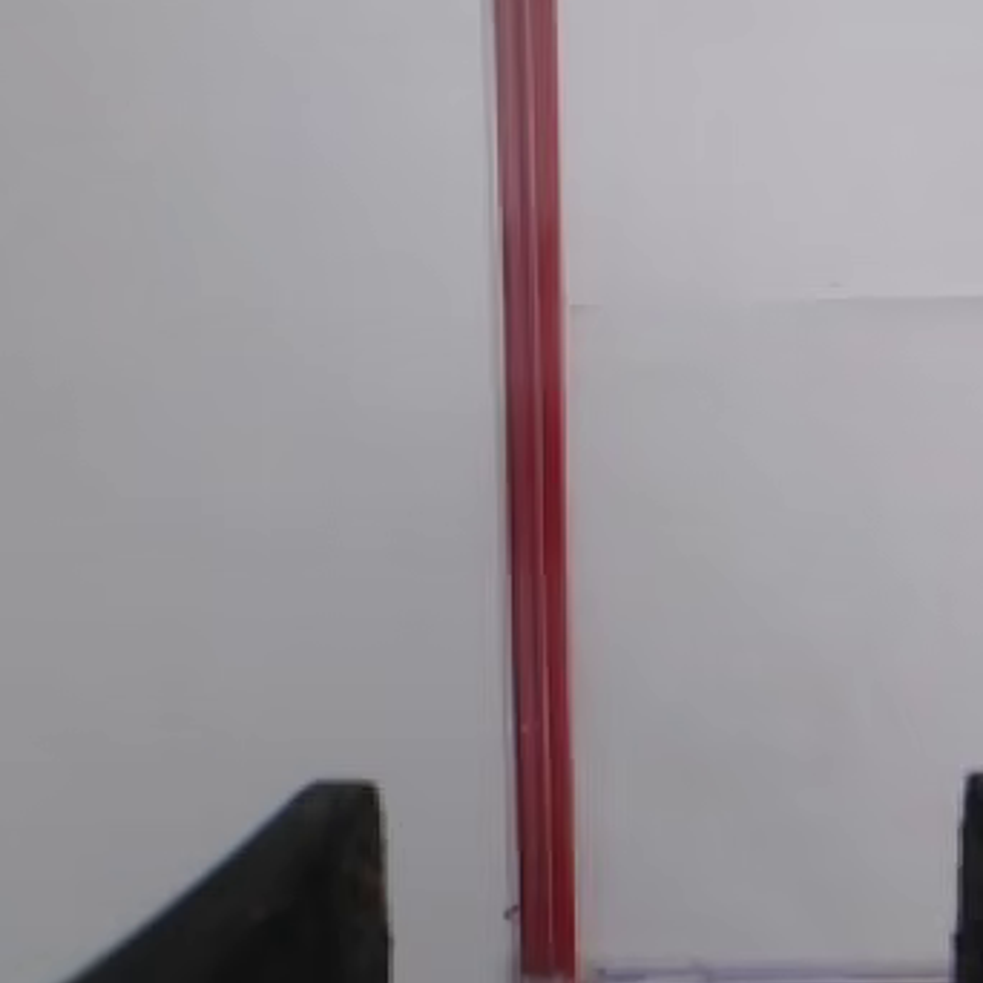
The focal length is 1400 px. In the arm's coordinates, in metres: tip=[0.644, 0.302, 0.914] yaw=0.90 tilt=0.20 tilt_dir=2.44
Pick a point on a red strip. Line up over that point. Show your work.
Red strip: at (541, 478)
Spot straight below the gripper: (657, 578)
Gap right in the picture ~ -0.021 m
Gap up in the picture ~ 0.018 m
Picture right, in the arm's axes = (cos(yaw), sin(yaw)) = (cos(0.90), sin(0.90)) = (0.622, 0.783)
Picture up, in the arm's axes = (-sin(yaw), cos(yaw)) = (-0.783, 0.622)
Move = gap right * picture right + gap up * picture up = -0.021 * (0.622, 0.783) + 0.018 * (-0.783, 0.622) = (-0.027, -0.005) m
New position = tip + move = (0.644, 0.302) + (-0.027, -0.005) = (0.617, 0.297) m
Length of the move = sqrt((-0.027)**2 + (-0.005)**2) = 0.027 m
Lined up before the move (within 0.02 m)? 0.027 >= 0.02, so no
